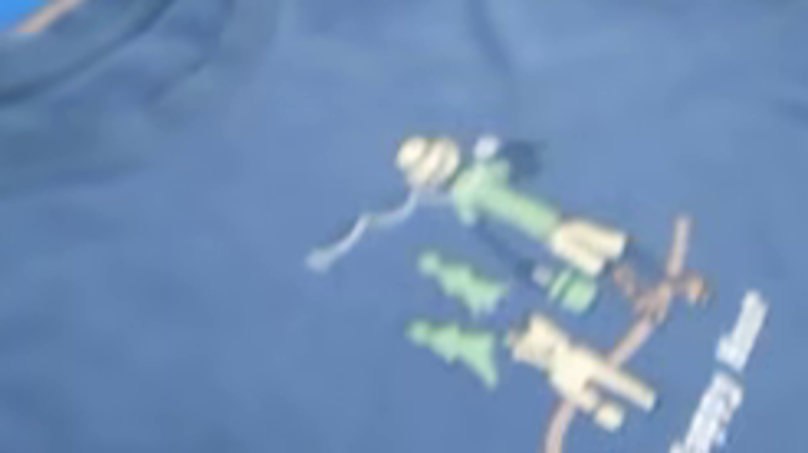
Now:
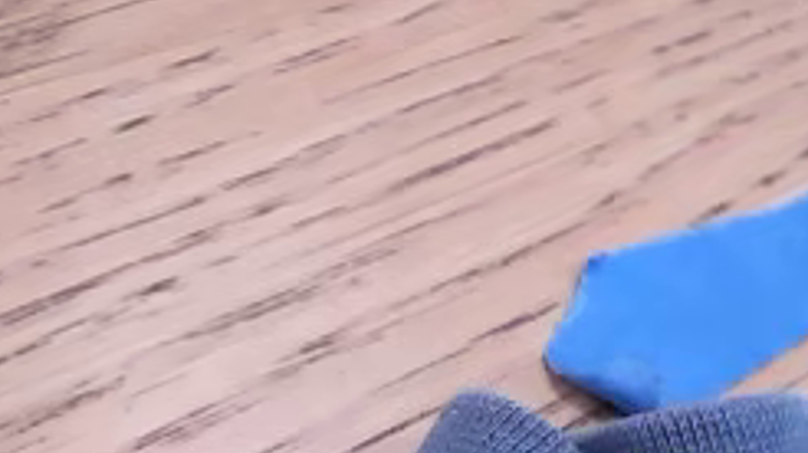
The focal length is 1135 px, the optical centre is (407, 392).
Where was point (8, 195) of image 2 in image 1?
out of view
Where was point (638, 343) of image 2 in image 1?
out of view
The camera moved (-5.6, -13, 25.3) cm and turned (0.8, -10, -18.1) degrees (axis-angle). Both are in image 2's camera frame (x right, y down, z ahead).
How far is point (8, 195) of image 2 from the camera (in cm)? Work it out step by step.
Match in image 1: out of view, so can't triangulate
Depth ≈ 11.5 cm
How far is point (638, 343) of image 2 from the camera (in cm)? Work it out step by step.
Match in image 1: out of view, so can't triangulate
Depth ≈ 12.1 cm
